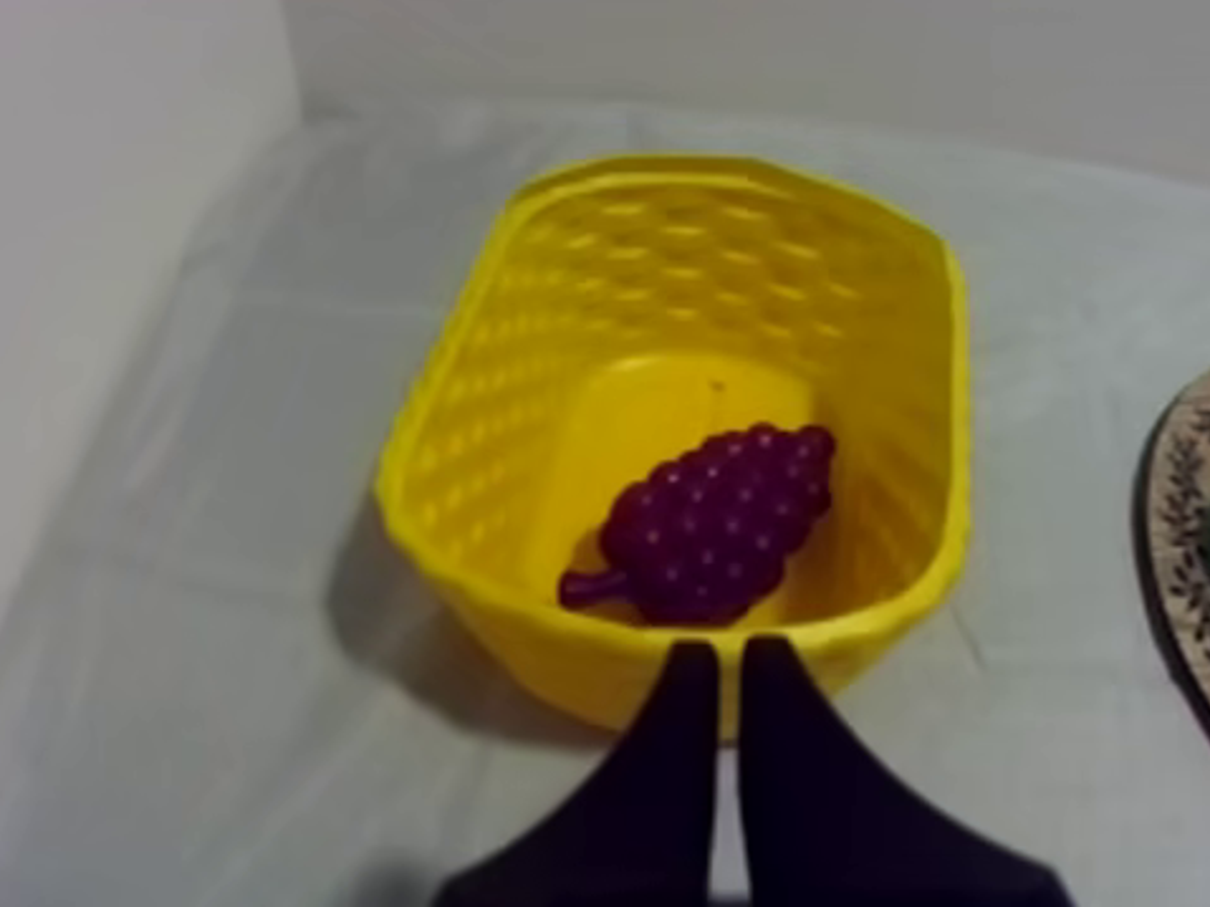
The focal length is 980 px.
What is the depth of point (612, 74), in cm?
61.5
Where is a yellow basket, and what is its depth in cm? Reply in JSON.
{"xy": [491, 387], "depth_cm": 38.2}
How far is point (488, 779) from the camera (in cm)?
34.4
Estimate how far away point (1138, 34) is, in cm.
53.9
